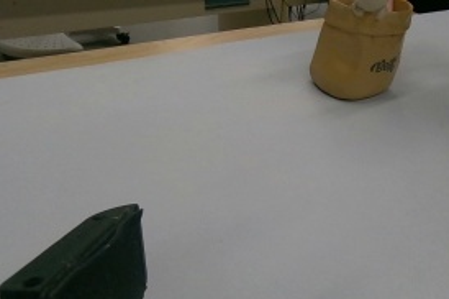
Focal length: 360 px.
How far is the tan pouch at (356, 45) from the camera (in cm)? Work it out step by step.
Actual span ≈ 7.5 cm
Opposite edges: (320, 35), (399, 57)
Span in the image = sqrt((399 - 320)^2 + (57 - 35)^2) = 82 px
Distance from the camera = focal length * actual span / span in the image = 360 * 7.5 / 82 = 32.9 cm
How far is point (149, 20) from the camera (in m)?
1.366
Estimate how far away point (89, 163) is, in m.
0.240
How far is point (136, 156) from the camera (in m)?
0.249
